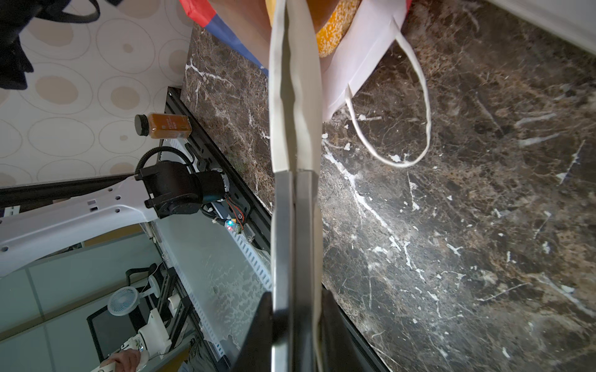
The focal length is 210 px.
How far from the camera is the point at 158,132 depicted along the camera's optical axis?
1.523 ft

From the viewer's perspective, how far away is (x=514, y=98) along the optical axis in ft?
0.602

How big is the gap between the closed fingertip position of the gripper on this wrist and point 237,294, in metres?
0.474

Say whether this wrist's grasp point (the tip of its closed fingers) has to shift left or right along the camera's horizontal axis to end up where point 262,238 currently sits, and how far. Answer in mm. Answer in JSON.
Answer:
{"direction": "left", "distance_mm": 71}

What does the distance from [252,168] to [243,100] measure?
12.0 cm

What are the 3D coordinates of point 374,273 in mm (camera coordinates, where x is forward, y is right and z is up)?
(287, 105, -115)

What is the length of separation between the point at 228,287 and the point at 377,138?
0.483 m

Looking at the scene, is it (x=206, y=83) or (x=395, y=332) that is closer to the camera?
(x=395, y=332)

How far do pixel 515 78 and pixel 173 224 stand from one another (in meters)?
0.798

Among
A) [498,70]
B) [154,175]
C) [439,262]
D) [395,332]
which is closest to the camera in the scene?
[498,70]

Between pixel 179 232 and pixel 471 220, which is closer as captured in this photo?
pixel 471 220

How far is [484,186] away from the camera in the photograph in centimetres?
20.4

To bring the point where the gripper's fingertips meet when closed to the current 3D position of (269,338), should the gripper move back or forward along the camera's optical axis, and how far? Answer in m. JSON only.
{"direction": "back", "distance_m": 0.025}

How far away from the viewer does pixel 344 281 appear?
31.9 centimetres

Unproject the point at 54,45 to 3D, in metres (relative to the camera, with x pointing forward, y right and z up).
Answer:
(0.383, -0.448, 0.240)

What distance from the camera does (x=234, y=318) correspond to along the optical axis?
0.527 m

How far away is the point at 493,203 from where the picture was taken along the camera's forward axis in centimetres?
20.2

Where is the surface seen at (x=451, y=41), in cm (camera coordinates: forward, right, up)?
(20.3, 14.9, 13.1)

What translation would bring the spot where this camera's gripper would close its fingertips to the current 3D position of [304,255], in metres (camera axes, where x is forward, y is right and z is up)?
(-0.017, 0.003, 0.026)

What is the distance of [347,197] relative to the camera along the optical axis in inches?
11.60

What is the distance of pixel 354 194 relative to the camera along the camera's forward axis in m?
0.289

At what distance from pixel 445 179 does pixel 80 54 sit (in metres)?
0.663

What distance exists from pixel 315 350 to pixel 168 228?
2.555ft

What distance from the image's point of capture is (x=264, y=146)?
37.8 cm

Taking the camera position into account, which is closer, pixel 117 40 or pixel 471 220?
pixel 471 220

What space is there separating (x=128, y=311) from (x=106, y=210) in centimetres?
216.1

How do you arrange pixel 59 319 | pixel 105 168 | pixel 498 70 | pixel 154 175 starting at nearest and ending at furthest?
pixel 498 70, pixel 154 175, pixel 105 168, pixel 59 319
